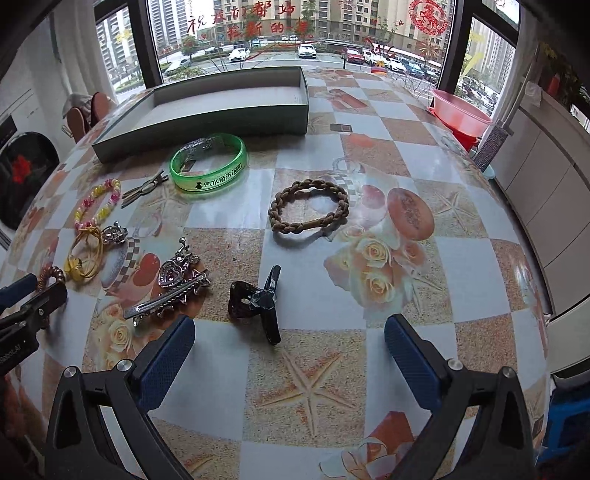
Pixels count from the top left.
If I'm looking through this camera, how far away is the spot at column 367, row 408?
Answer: Around 91 millimeters.
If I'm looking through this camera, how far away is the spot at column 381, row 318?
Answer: Around 117 millimeters.
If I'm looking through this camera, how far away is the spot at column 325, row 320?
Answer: Around 119 millimeters.
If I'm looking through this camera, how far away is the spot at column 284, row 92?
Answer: Around 295 millimeters.
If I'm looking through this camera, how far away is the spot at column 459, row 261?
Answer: Around 132 millimeters.
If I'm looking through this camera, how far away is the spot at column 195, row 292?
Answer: Around 125 millimeters.
